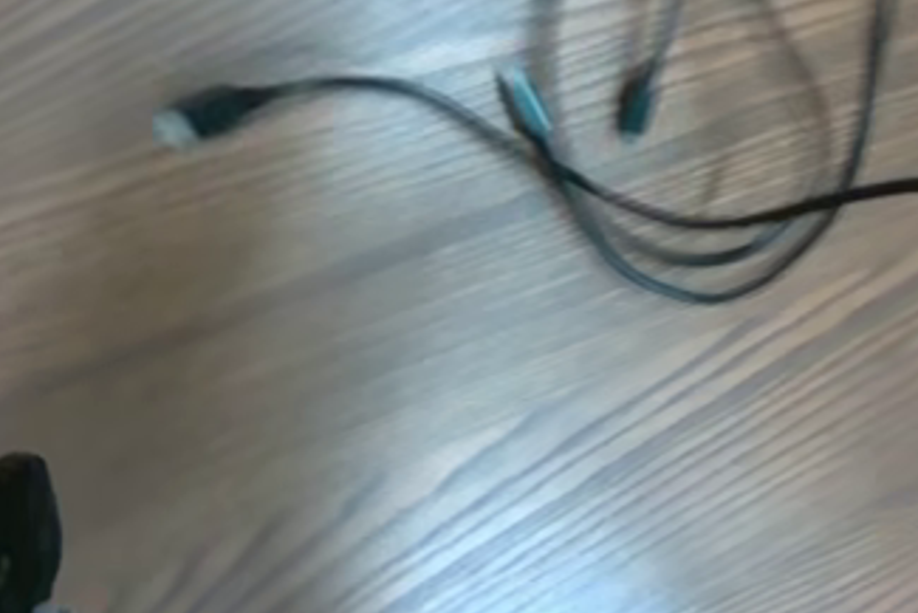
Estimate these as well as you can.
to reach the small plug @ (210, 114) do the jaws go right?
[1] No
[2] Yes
1
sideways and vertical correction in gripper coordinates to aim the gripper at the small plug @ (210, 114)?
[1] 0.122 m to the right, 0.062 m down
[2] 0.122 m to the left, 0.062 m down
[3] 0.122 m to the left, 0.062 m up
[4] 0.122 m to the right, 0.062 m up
2
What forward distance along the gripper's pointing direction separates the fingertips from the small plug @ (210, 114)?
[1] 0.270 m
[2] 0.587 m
1
